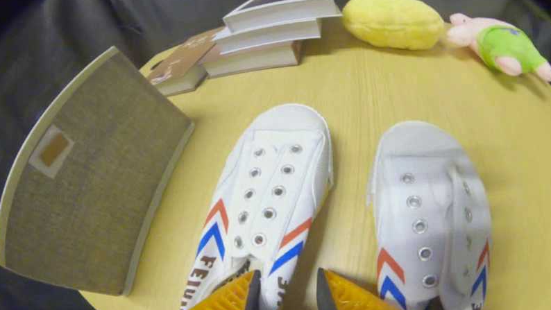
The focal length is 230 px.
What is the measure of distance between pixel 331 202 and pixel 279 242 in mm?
78

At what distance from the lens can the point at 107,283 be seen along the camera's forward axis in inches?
6.49

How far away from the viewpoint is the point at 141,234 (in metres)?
0.226

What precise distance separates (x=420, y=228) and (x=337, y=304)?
0.224ft

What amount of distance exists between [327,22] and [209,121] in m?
0.355

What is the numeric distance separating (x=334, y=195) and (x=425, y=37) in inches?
11.84

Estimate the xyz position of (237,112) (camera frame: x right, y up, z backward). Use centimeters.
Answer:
(-5.1, 6.6, -30.0)

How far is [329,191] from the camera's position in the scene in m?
0.193

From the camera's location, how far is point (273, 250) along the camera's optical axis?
0.123 m

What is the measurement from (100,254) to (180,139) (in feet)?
0.644

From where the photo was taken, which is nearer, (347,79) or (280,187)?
(280,187)

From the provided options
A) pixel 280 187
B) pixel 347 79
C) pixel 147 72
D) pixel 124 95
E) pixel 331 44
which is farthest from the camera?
pixel 147 72

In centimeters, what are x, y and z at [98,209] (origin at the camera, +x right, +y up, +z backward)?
(-18.1, -5.3, -17.4)

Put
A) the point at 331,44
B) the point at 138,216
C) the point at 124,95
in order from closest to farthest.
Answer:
the point at 124,95, the point at 138,216, the point at 331,44

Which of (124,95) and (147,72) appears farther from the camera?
(147,72)

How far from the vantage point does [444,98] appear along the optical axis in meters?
0.210

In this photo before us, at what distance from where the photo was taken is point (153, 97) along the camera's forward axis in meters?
0.235

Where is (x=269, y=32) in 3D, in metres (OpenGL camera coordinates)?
(-0.012, 0.212, -0.295)

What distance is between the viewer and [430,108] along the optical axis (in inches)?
8.19

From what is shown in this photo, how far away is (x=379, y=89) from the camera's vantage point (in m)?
0.247

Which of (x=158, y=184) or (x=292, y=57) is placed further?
(x=292, y=57)

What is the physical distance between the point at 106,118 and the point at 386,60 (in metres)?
0.355

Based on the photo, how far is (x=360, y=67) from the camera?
0.923 feet
